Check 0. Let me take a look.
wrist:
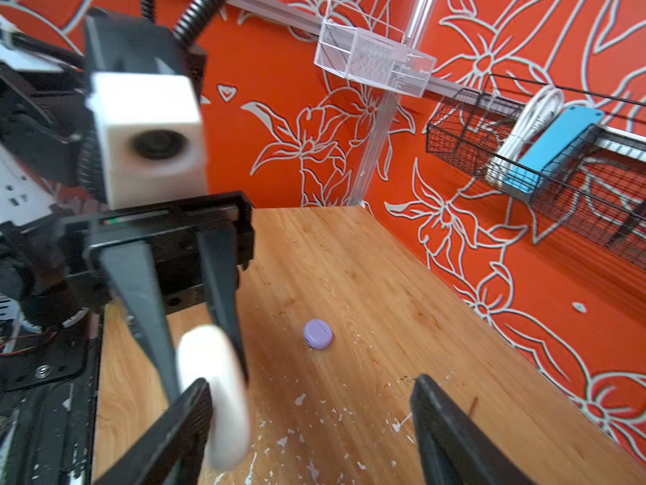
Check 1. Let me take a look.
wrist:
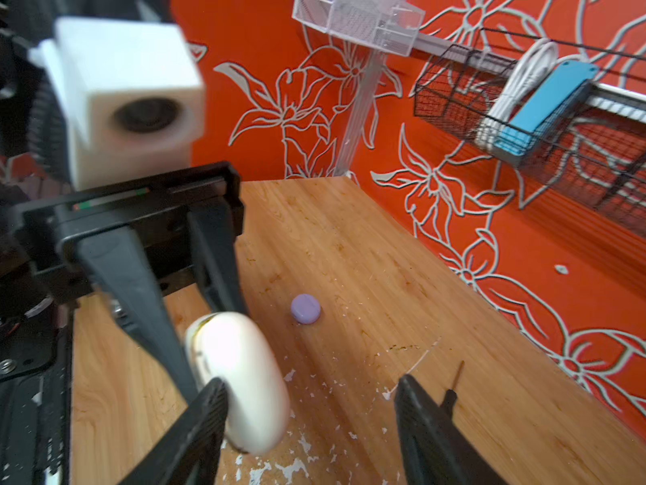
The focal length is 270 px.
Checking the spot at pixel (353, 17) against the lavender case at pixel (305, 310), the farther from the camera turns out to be the spot at pixel (353, 17).
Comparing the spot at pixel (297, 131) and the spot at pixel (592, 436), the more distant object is the spot at pixel (297, 131).
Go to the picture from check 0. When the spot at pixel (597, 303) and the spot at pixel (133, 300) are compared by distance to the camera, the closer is the spot at pixel (133, 300).
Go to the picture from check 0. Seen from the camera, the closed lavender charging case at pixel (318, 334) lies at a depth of 45.3 cm.
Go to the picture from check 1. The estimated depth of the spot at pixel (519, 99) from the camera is 46.7 cm.
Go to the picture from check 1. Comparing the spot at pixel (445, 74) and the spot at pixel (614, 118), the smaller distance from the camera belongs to the spot at pixel (614, 118).
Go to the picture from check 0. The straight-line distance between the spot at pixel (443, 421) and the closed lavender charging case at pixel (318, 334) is 39.1 cm.
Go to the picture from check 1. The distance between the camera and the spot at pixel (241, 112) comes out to 66.2 cm.
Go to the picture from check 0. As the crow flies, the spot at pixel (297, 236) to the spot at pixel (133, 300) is 57.8 cm.
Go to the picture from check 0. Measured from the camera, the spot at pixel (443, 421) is 7.6 cm away.
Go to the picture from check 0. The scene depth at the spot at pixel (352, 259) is 68.5 cm.
